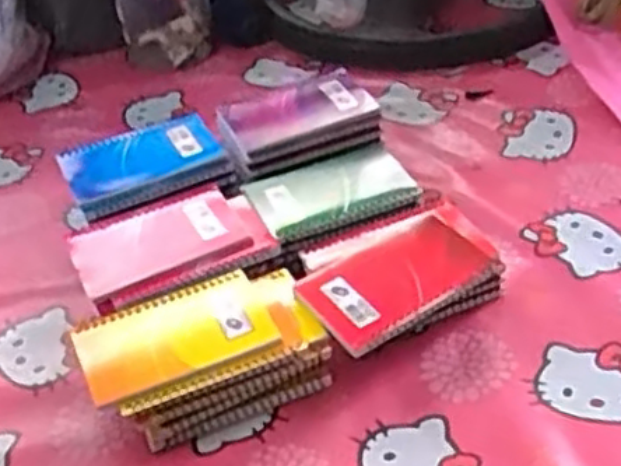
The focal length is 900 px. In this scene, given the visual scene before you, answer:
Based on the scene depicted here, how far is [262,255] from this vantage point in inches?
27.65

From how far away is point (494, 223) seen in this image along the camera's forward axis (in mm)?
757

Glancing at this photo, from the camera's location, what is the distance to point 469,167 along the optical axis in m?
0.827

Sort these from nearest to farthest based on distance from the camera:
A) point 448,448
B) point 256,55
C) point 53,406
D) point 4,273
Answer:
point 448,448 < point 53,406 < point 4,273 < point 256,55

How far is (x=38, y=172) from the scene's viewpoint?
878 mm

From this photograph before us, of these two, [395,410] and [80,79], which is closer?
[395,410]

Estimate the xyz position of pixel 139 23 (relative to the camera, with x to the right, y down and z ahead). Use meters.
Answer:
(-0.190, -0.233, 1.004)

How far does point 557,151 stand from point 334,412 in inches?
14.21

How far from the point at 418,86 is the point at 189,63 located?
0.258 m

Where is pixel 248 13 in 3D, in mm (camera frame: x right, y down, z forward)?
(-71, -250, 1032)

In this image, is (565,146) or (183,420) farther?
(565,146)

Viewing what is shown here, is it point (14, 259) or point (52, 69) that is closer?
point (14, 259)

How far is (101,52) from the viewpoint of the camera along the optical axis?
3.350ft

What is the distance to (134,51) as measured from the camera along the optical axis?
3.341 ft

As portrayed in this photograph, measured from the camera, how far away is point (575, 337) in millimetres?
654

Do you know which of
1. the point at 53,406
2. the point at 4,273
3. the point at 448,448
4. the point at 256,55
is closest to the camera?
the point at 448,448

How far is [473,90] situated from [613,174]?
0.183 m

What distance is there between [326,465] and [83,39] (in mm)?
626

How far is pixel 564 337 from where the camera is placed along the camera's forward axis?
0.655 m

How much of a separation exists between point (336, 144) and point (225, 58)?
0.253 m

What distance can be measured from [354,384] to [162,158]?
283mm

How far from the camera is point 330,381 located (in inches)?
25.45

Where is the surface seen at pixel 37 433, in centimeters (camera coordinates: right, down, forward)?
(-19.3, 14.1, 63.8)
